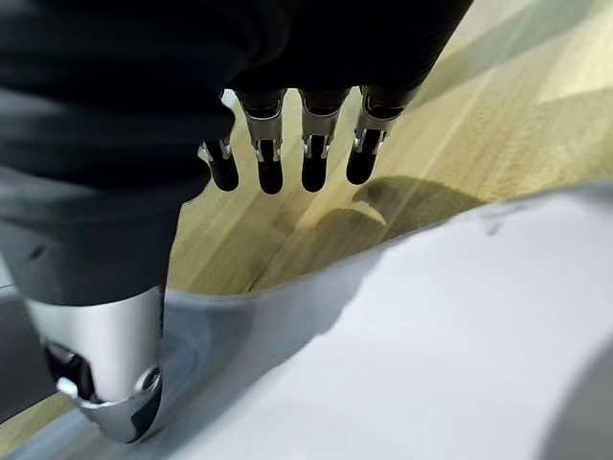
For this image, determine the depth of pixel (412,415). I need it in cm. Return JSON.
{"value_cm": 9.6}
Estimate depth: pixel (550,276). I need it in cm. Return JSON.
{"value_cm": 11.4}
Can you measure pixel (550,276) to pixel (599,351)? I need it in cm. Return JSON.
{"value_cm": 2.9}
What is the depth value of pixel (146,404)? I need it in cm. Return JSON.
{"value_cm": 8.8}
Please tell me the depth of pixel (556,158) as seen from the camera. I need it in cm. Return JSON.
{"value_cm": 15.2}
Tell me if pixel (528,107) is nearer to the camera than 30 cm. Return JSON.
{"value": true}
